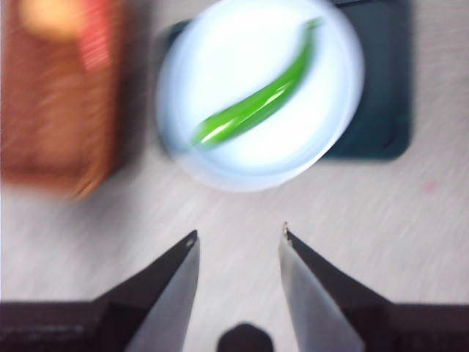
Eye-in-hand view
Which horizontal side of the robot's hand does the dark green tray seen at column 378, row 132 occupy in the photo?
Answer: right
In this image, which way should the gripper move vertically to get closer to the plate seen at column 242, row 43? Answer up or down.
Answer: up
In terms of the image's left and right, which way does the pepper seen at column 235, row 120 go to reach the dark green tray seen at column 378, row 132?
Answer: right
